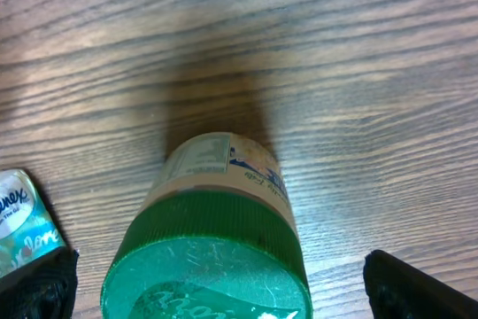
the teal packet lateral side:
left
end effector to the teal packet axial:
4.1 cm
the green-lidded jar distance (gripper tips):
1.7 cm
